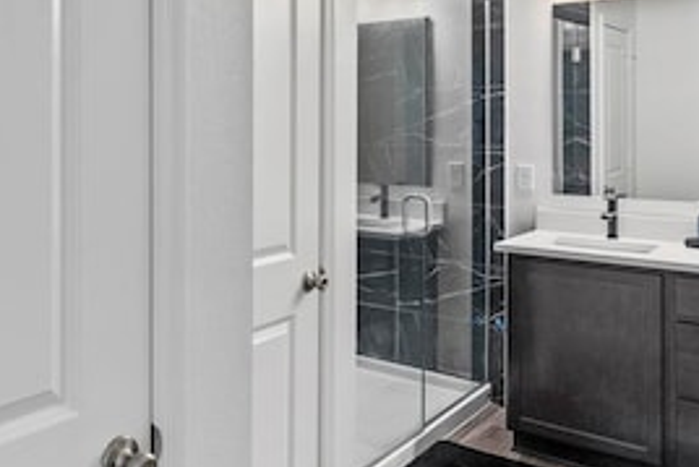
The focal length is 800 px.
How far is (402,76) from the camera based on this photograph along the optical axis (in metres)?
3.18

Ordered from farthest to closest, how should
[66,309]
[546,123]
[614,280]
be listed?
1. [546,123]
2. [614,280]
3. [66,309]

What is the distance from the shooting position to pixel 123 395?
1.12m

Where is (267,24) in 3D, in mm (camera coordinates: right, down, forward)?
(-229, -576, 2139)

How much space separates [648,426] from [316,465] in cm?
129

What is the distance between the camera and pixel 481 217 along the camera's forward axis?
3.80 m

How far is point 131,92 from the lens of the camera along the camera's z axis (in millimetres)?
1070

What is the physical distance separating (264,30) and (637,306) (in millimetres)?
1759

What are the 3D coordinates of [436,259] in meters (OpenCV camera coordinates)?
(0.36, 0.10, 3.62)

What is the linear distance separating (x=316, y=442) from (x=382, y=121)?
4.00 ft

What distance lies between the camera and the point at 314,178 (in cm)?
237

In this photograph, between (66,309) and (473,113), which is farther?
(473,113)

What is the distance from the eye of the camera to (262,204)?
2177mm

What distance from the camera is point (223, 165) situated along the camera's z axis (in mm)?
1245

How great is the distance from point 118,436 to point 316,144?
1.38 metres

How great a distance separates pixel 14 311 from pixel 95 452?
0.24 meters

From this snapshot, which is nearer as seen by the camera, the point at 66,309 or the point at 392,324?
the point at 66,309

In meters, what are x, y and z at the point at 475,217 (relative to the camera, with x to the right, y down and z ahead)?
(0.56, -0.09, 3.79)

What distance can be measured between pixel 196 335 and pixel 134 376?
0.12 metres

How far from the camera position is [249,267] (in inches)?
52.3

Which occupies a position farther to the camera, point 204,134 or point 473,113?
point 473,113

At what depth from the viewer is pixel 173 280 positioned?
1161mm

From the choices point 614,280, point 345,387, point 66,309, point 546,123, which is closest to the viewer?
point 66,309
